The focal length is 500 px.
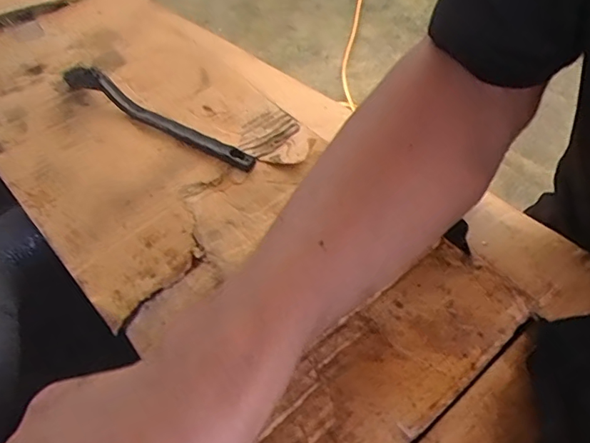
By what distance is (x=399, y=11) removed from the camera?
7.286 ft

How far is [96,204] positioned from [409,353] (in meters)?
0.22

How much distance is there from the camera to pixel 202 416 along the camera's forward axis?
0.18 meters

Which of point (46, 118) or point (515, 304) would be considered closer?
point (515, 304)

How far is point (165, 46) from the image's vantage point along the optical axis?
0.44 m

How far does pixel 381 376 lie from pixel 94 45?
0.37 metres

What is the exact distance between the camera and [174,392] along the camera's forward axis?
18.4cm

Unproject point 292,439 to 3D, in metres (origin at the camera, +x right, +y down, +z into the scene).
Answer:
(-0.001, 0.104, 0.239)

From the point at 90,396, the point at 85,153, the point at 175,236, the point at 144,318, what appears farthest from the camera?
the point at 85,153

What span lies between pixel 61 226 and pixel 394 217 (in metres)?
0.21

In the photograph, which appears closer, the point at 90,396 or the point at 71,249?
the point at 90,396

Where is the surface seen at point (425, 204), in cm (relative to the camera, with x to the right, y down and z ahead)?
(6.8, -0.9, 25.8)

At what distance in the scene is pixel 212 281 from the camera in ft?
0.92

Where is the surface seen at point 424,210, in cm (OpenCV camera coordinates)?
(6.7, -0.6, 25.9)

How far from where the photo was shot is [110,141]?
0.36 metres

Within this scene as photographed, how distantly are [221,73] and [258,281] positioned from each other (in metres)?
0.26

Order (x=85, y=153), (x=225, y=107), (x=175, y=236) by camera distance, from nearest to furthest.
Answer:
(x=175, y=236) < (x=85, y=153) < (x=225, y=107)

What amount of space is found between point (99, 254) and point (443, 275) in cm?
21.0

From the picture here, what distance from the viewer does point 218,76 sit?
16.56 inches

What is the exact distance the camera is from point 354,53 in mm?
2021

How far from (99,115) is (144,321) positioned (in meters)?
0.18

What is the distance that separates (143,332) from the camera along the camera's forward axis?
0.905ft

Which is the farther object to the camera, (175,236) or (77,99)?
(77,99)
